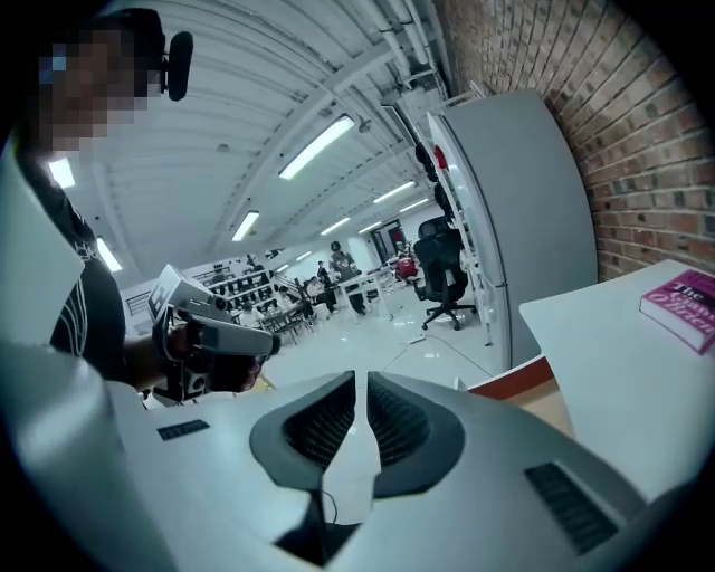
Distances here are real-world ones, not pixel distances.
The distance from the spot at pixel (286, 374) to the spot at pixel (223, 231) is 3.05 m.
The depth at the spot at pixel (270, 374) is 2.14 m.
Relative to the camera, the spot at pixel (286, 374) sits at a depth of 2.02 m.
Of the spot at pixel (305, 142) and the spot at pixel (223, 231), the more remote from the camera is the spot at pixel (223, 231).
